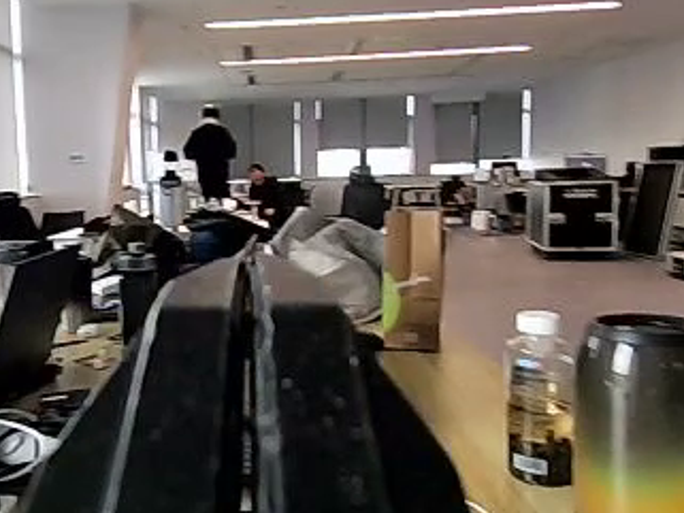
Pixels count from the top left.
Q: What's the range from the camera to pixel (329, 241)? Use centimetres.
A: Somewhere near 165.9 cm.
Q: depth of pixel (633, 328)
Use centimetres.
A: It's about 47.0 cm away.
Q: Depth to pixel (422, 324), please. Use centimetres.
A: Roughly 122.6 cm from the viewpoint.
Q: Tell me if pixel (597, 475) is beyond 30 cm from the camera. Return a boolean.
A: True
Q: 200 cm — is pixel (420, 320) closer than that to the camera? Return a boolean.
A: True
